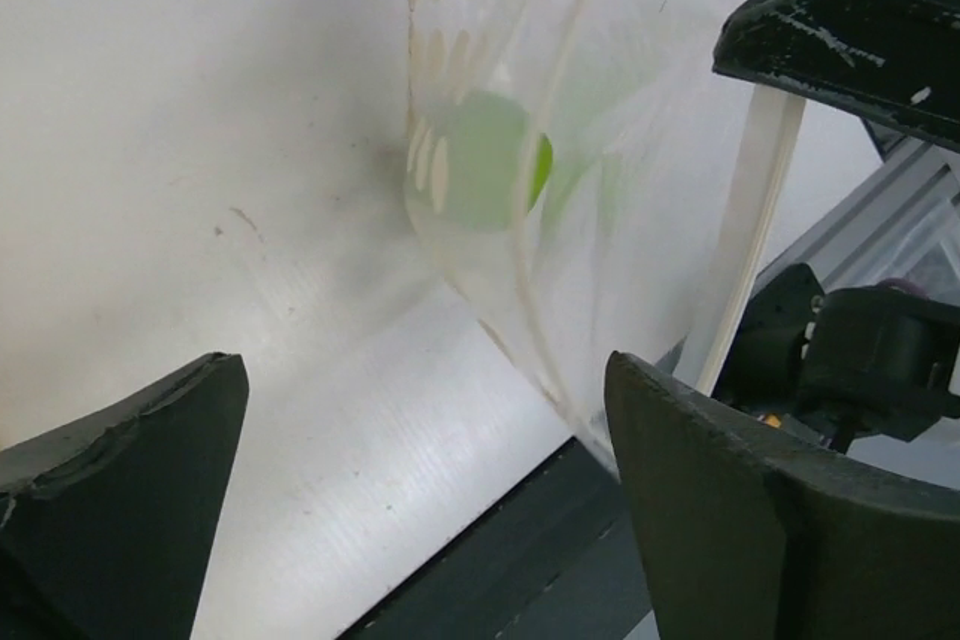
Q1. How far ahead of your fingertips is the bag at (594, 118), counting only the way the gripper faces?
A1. 0.300 m

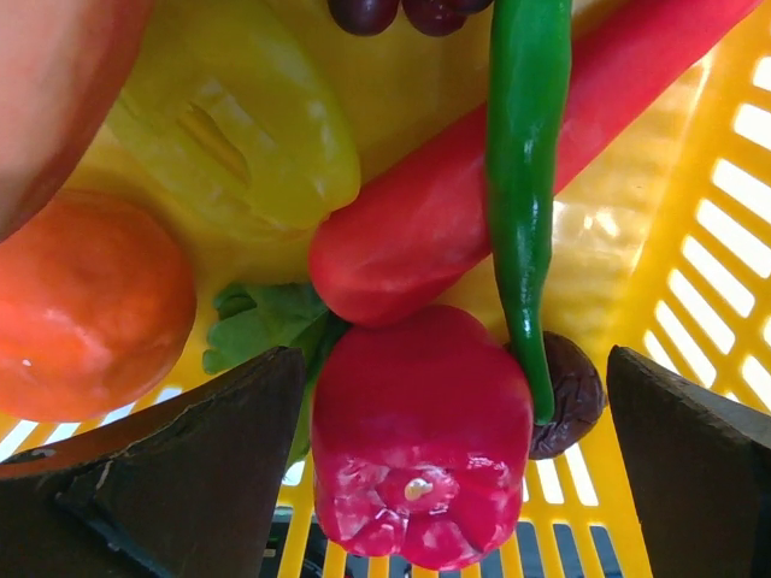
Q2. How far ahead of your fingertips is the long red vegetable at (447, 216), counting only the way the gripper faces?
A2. 0.037 m

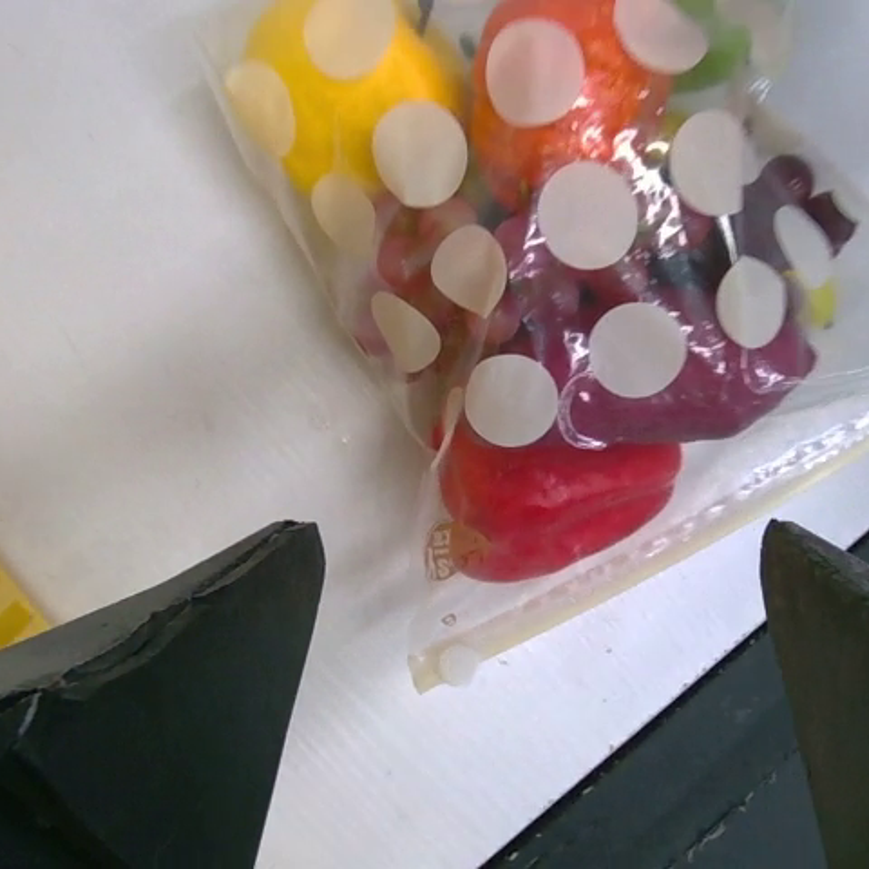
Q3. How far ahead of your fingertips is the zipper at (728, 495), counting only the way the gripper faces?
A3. 0.089 m

